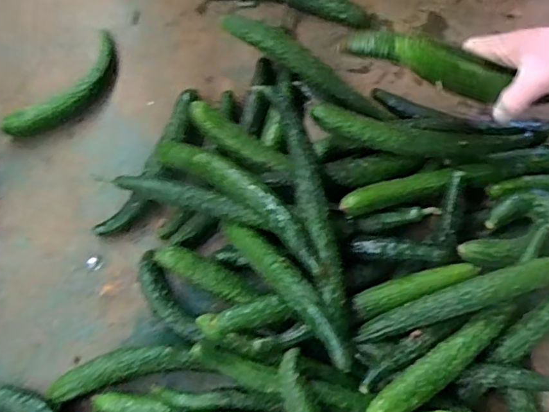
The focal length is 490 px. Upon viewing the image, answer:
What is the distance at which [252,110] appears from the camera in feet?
1.85

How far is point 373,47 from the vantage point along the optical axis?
1.514 ft

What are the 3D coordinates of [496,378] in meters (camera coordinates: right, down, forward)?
(0.199, 0.155, 0.425)

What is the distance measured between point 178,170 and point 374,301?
24.8cm

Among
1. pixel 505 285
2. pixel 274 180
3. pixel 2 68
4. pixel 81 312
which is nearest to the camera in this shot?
pixel 505 285

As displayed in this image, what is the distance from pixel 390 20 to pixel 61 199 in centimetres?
45.6

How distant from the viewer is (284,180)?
0.48 m

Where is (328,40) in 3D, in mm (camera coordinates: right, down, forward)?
(67, -207, 605)

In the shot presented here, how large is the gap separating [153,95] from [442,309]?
0.41 meters

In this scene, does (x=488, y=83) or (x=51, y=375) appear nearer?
(x=488, y=83)

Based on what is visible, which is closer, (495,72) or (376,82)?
(495,72)

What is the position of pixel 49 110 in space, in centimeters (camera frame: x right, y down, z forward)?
(-25.9, -11.0, 57.6)

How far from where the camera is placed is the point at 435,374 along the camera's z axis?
40.8 centimetres

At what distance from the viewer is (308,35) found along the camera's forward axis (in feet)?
2.02

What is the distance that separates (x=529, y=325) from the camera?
16.89 inches

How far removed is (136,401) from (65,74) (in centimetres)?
40.7

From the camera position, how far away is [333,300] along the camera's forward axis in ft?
1.43

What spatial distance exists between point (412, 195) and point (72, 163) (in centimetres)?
39.1

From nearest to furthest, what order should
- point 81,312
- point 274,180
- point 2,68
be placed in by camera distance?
point 274,180, point 81,312, point 2,68

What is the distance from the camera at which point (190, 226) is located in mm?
538

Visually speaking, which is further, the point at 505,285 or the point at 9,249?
the point at 9,249

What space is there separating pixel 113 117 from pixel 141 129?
3.7 centimetres

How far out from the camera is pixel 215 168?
494 mm
